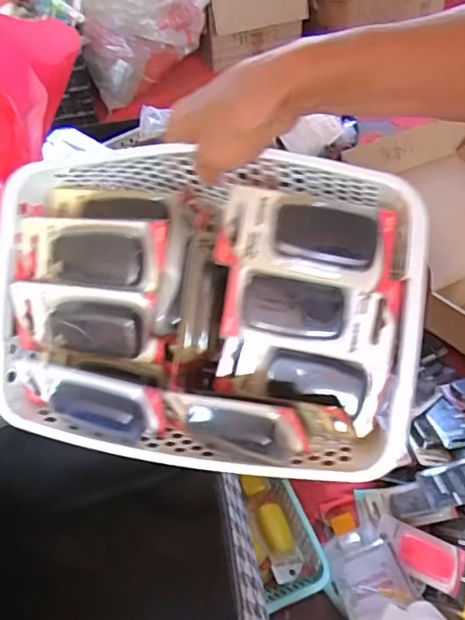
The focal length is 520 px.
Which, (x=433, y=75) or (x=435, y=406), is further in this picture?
(x=435, y=406)

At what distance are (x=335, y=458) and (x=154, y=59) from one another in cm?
154.2

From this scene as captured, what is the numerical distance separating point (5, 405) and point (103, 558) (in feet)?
0.91

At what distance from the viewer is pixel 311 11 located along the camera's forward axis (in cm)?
173.6

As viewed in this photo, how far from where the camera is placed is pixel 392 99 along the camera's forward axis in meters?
0.29

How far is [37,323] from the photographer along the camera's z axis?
0.39 meters

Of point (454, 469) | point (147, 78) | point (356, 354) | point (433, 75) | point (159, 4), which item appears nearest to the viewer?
point (433, 75)

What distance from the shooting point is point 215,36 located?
167.2 centimetres

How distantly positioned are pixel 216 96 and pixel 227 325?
14.7 centimetres

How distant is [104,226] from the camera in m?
0.36

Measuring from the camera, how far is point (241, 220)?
1.111 ft

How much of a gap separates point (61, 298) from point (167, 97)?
4.963ft

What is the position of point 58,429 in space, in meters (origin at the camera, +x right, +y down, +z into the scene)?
(-0.126, 0.086, 0.381)

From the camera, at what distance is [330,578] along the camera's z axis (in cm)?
66.9

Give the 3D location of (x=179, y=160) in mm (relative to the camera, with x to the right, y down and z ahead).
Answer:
(-38, -107, 363)

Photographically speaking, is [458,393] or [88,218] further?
[458,393]

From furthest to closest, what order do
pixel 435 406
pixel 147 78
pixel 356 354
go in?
1. pixel 147 78
2. pixel 435 406
3. pixel 356 354

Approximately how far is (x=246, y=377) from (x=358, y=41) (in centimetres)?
22.2

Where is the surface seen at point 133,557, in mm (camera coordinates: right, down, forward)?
(-109, 270, 584)

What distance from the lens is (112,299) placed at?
0.36 m

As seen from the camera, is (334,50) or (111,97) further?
(111,97)

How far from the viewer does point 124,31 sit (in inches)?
58.57

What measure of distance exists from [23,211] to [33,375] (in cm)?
12.2
